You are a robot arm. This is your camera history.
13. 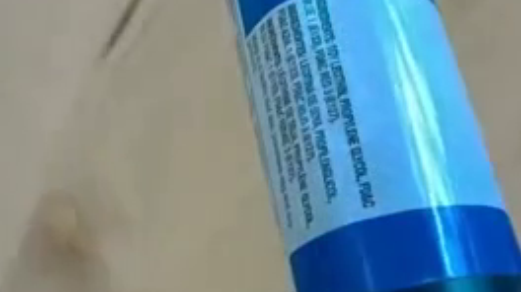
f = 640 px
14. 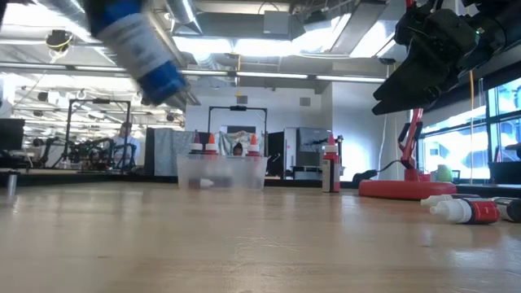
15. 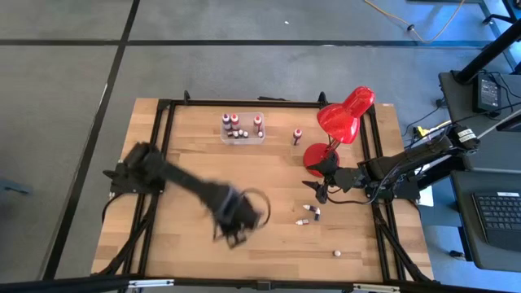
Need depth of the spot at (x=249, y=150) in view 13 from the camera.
233 mm
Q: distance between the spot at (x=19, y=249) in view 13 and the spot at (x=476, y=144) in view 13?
202 mm
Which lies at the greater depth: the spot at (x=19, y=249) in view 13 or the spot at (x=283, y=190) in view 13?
The spot at (x=19, y=249) in view 13
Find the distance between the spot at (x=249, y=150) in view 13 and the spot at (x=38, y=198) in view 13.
78 mm
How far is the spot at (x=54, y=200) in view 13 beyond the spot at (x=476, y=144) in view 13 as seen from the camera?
151 mm
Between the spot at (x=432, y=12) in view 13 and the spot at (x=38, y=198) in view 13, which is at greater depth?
The spot at (x=38, y=198) in view 13
